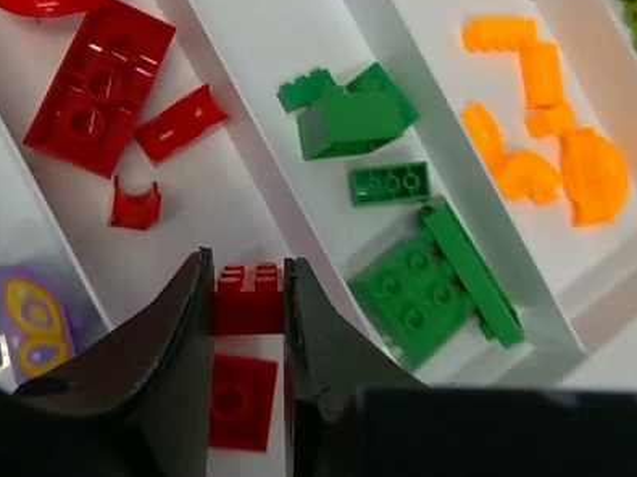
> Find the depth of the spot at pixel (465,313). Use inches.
10.5 inches
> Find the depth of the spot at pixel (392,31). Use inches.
10.6 inches
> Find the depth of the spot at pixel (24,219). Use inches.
8.8 inches
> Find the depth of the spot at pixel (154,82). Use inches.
9.7 inches
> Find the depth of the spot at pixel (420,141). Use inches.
11.4 inches
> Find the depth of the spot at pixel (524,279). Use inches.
11.0 inches
